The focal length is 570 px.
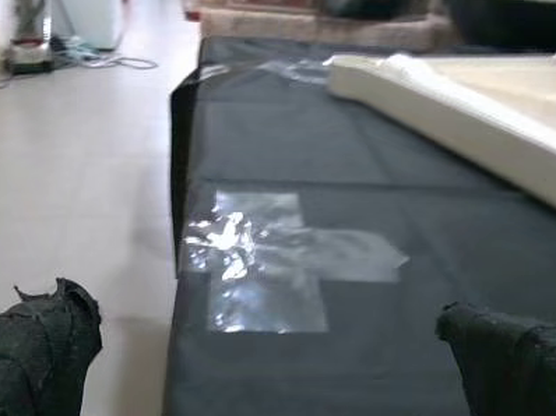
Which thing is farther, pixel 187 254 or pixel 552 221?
pixel 552 221

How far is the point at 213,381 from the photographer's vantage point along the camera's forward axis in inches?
8.56

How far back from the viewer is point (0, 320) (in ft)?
0.259

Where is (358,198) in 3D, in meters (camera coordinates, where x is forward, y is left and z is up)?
(0.388, -0.054, 0.005)

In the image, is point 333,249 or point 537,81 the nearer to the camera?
point 333,249

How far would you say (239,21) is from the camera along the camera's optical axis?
1.107 metres

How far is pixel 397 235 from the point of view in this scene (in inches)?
13.60

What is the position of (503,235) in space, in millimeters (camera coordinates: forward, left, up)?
(354, -137, -17)

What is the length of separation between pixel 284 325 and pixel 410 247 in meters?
0.110

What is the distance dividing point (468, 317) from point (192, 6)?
1.124 metres

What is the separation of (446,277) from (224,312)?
0.403 ft

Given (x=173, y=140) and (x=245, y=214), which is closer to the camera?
(x=245, y=214)

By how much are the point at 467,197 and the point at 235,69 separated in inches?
14.95

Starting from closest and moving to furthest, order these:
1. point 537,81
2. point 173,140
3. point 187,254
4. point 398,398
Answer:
point 398,398 < point 187,254 < point 537,81 < point 173,140

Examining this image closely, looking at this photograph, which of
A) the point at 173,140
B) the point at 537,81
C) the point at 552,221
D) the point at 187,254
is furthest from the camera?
the point at 173,140

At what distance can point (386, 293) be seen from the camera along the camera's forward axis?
0.939 ft

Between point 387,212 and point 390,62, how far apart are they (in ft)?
0.852

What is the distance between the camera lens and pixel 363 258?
0.317 metres

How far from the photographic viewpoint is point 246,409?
0.205 meters

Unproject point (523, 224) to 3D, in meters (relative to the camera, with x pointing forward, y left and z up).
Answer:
(0.369, -0.155, -0.011)

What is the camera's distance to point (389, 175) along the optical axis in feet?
1.410

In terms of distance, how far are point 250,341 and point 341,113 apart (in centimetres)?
36.0

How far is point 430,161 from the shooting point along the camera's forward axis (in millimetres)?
460
